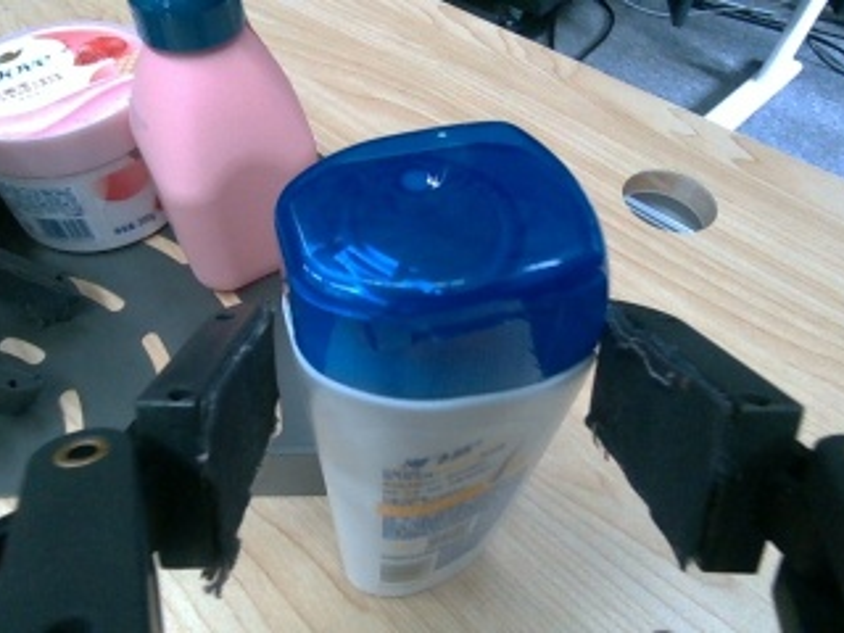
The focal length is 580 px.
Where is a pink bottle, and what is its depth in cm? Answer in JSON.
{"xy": [217, 117], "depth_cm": 20.5}
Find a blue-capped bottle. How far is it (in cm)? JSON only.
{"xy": [396, 389], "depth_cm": 9.5}
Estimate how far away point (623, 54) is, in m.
1.538
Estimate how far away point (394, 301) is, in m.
0.070
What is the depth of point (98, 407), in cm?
23.8
